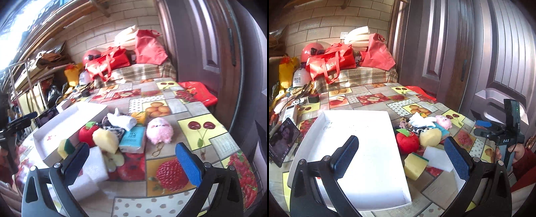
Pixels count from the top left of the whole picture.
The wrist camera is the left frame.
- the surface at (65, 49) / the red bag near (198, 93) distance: 65.4 in
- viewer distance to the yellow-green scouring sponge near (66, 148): 7.7 in
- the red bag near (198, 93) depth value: 24.4 in
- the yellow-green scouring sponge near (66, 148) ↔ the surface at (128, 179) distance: 6.2 in
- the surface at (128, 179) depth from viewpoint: 6.7 in
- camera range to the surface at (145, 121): 11.4 in
